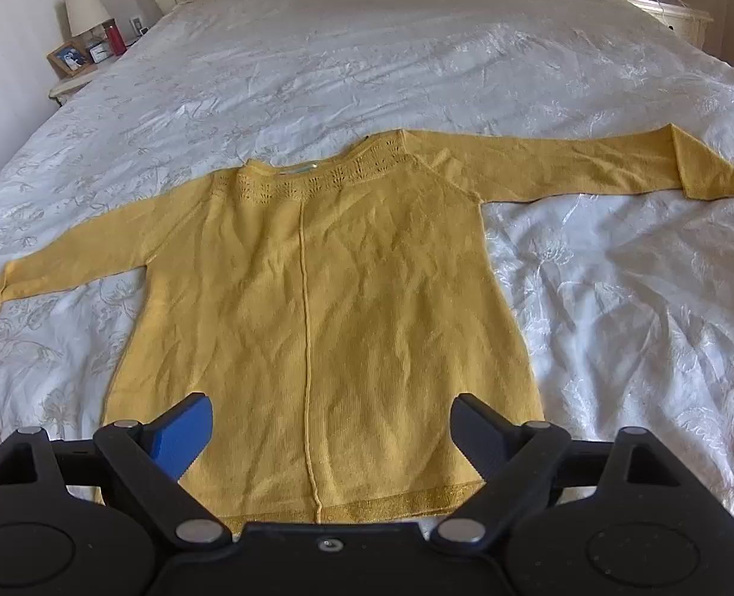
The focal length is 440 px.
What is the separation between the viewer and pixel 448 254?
425mm

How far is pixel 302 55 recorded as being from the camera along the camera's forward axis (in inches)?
34.16

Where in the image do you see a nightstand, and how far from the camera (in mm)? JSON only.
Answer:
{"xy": [77, 81], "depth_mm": 1447}

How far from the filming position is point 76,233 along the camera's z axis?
554 millimetres

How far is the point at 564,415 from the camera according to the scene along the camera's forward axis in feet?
1.05

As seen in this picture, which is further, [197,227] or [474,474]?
[197,227]

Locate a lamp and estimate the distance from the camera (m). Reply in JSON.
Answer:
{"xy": [87, 8], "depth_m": 1.369}

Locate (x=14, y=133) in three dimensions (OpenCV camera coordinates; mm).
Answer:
(-1452, -700, 1322)

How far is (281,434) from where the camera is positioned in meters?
0.34

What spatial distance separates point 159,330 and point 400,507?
29.6cm

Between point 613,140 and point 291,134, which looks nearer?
point 613,140

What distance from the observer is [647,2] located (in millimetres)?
1128

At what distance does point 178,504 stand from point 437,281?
0.36 meters

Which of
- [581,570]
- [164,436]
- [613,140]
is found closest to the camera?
[581,570]

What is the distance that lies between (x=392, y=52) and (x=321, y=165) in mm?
416

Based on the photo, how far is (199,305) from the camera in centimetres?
44.1

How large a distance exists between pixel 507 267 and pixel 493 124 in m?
0.27

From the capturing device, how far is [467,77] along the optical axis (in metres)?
0.68

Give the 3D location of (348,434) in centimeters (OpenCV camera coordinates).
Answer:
(-1.3, 10.4, 32.8)
